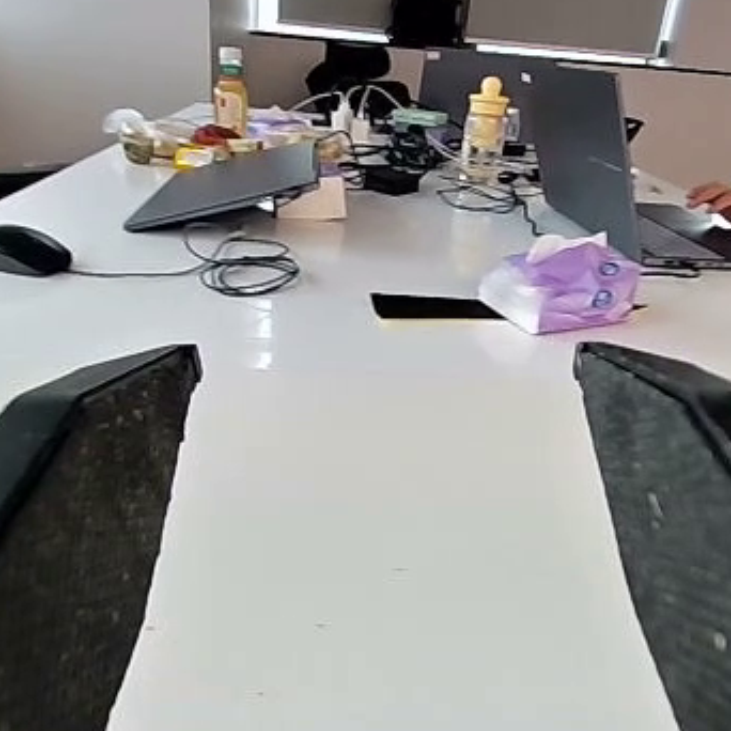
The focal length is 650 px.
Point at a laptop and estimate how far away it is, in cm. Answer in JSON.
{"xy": [236, 184], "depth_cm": 82.6}
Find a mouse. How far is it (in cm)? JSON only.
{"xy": [3, 249], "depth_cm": 60.7}
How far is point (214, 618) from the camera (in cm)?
27.7
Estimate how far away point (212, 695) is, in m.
0.246
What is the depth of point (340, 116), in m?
1.350
